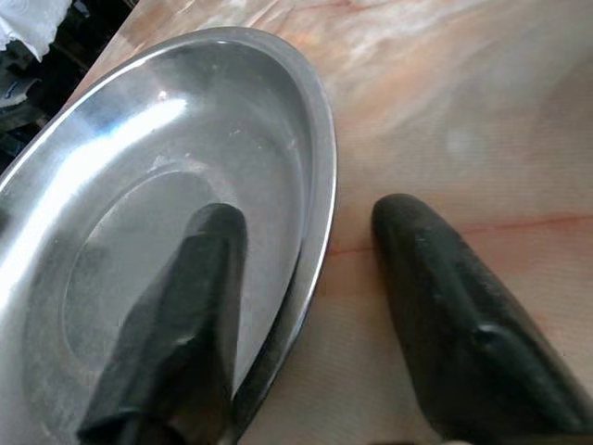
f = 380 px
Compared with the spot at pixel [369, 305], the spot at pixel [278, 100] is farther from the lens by 4.5 cm.
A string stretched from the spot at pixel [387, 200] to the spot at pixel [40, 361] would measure 14.8 cm.
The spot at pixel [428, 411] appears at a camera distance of 7.7 cm.
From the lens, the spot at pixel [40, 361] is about 14.8 cm away.
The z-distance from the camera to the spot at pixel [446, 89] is 12.6 cm.
